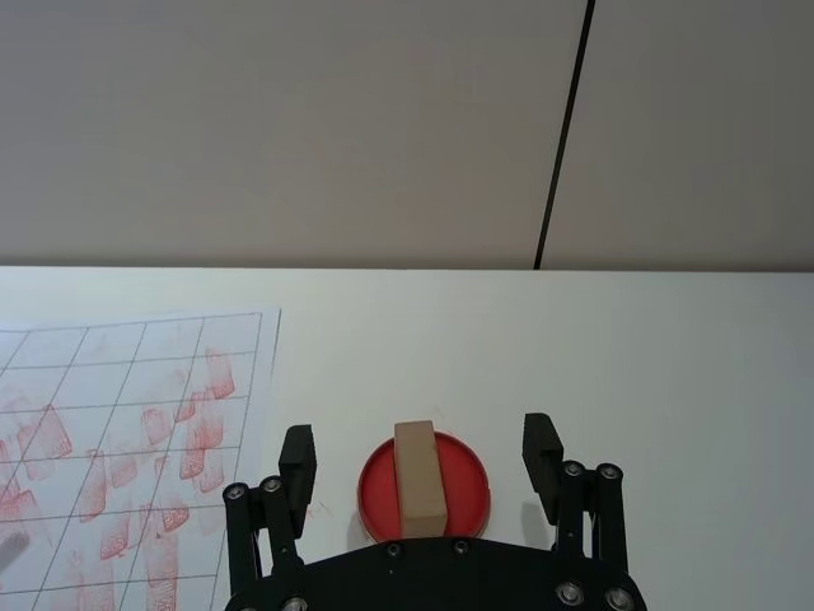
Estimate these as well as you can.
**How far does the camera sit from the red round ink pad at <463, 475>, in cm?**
around 26.3 cm

